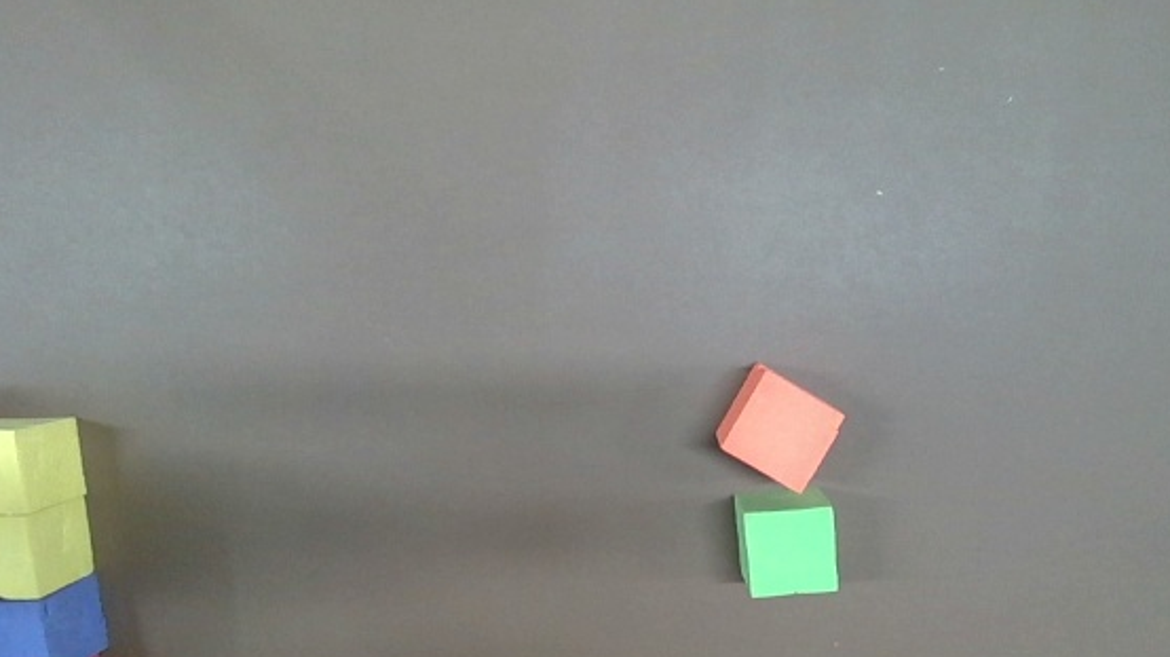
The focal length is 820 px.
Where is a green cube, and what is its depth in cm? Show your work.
Location: (788, 531)
Edge pixels: (740, 545), (834, 538)
Size in pixels = √((834 - 740)² + (545 - 538)²) = 94 px
Physical size ≈ 6.2 cm
Distance = focal length · physical size / size in pixels = 820 · 6.2 / 94 = 54.1 cm
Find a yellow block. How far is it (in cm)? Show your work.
Location: (22, 463)
Edge pixels: (25, 421), (25, 512)
Size in pixels = 512 - 421 = 91 px
Physical size ≈ 6.2 cm
Distance = focal length · physical size / size in pixels = 820 · 6.2 / 91 = 55.9 cm
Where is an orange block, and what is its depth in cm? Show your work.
Location: (778, 427)
Edge pixels: (757, 467), (802, 389)
Size in pixels = √((802 - 757)² + (467 - 389)²) = 90 px
Physical size ≈ 5.8 cm
Distance = focal length · physical size / size in pixels = 820 · 5.8 / 90 = 52.8 cm
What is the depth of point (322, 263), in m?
0.575
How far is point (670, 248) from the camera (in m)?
0.562
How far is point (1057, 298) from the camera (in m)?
0.557
